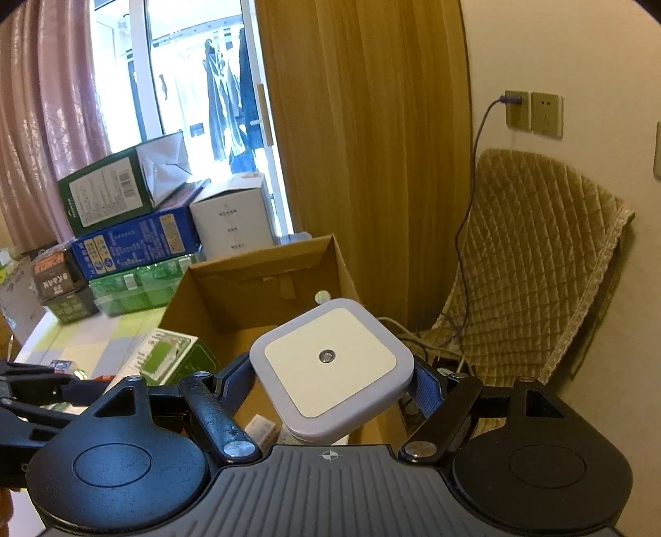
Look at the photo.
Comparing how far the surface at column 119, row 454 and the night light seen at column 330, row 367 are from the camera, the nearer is the surface at column 119, row 454.
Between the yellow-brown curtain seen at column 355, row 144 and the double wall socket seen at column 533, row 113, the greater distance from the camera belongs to the yellow-brown curtain.
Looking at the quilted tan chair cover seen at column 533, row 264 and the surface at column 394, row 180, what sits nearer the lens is the quilted tan chair cover seen at column 533, row 264.
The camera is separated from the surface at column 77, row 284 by 49.6 centimetres.
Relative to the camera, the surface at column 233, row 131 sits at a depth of 183.8 centimetres.
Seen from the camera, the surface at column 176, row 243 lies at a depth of 48.9 centimetres.
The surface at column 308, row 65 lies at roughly 53.0 centimetres from the camera.
